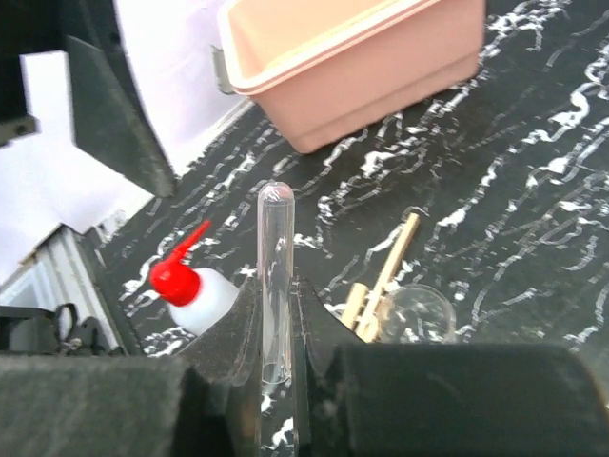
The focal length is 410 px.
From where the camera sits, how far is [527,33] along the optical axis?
519mm

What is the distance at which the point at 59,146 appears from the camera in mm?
612

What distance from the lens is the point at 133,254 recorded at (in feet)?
1.909

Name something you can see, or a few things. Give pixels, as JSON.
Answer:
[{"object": "clear tube", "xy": [275, 276]}]

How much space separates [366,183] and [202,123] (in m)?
0.383

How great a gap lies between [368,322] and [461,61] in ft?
1.049

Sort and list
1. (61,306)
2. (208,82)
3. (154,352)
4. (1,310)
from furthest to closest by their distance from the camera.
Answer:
(208,82) → (61,306) → (154,352) → (1,310)

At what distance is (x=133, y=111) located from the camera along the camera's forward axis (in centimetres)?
19.9

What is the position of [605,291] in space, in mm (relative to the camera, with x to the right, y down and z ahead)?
(242, 51, 340)

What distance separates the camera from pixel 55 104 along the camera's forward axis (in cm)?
57.9

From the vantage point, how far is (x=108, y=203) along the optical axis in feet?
2.318

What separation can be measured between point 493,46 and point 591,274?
0.323m

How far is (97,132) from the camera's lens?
8.38 inches

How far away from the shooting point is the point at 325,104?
0.481m

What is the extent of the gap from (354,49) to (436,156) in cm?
14.9

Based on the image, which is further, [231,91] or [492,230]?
[231,91]

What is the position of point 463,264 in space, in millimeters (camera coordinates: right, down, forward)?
(150, 34, 396)

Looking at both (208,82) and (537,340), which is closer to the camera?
(537,340)
